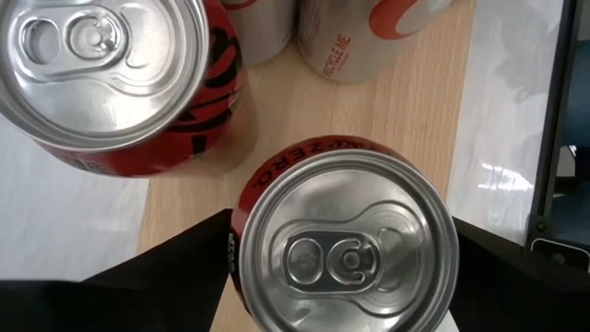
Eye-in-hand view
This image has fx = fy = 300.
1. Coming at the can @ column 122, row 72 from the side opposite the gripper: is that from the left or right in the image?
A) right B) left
B) left
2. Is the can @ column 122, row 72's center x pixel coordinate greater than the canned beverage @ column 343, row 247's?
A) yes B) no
B) no
